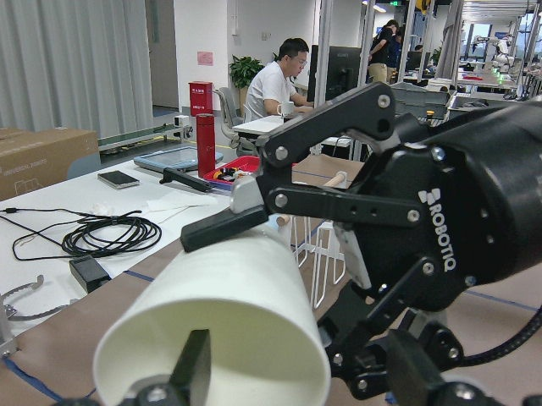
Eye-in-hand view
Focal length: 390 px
Please say whether the cup at (238, 288) lies to the right of the robot's hand.
A) Yes
B) No
B) No
What is the distance between the camera and the cup at (238, 288)?
A) 3 inches
B) 5 inches
C) 12 inches
B) 5 inches
